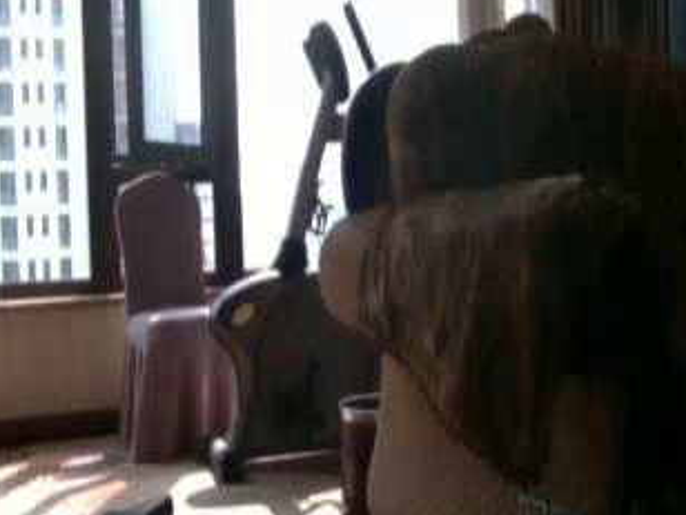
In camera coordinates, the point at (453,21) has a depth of 3.722 m.
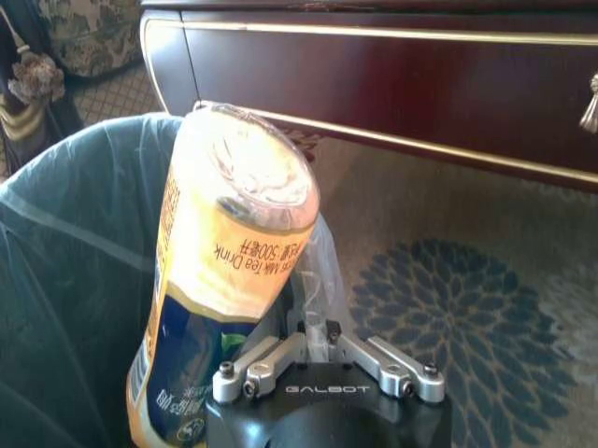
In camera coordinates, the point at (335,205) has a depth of 0.821 m.
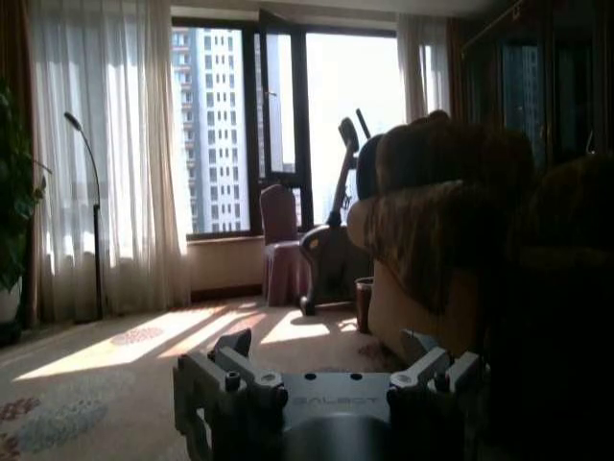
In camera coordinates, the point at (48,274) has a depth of 2.795 m.
